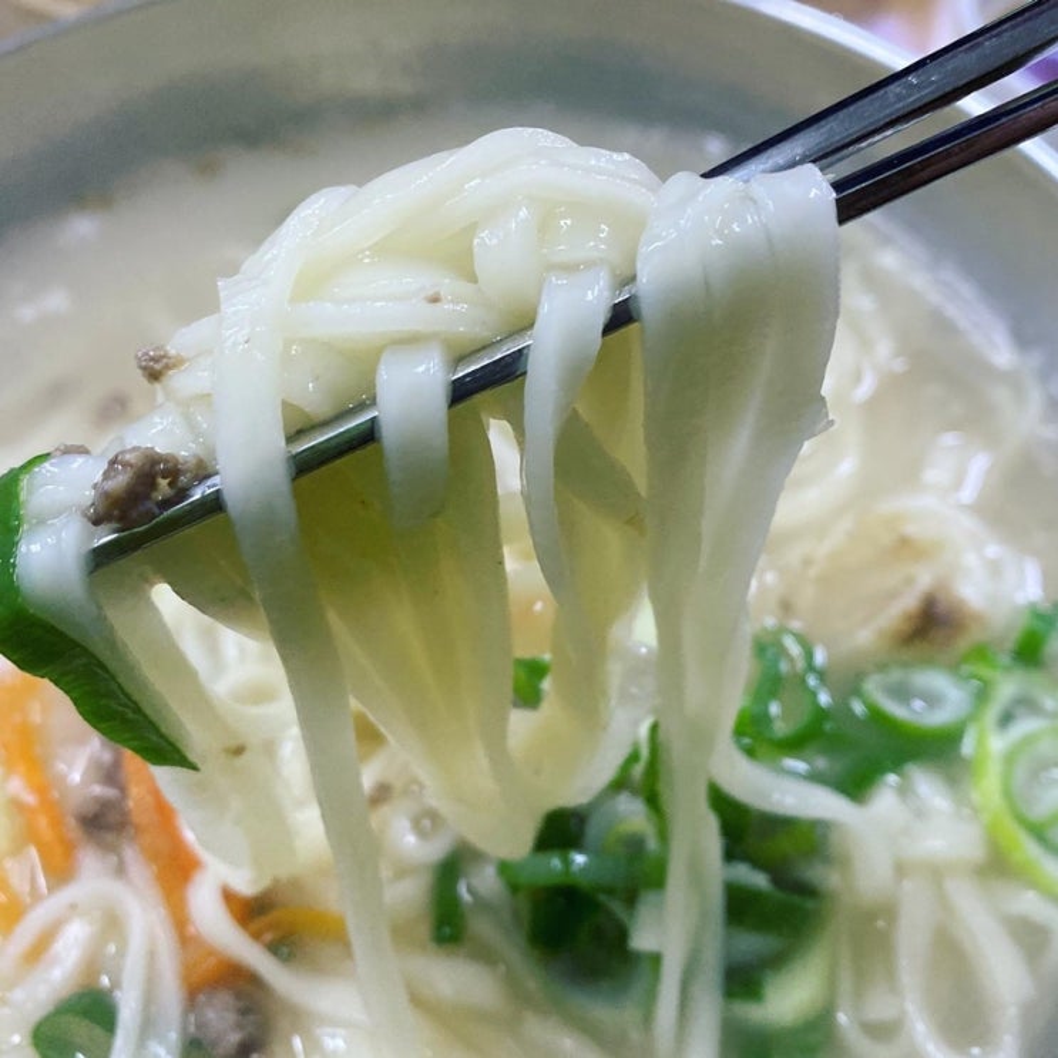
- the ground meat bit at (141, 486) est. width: 0.3 inches
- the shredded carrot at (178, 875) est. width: 0.3 inches
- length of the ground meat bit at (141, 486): 0.5 inches
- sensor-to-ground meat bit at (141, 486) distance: 7.4 inches
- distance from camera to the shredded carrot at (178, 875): 10.2 inches
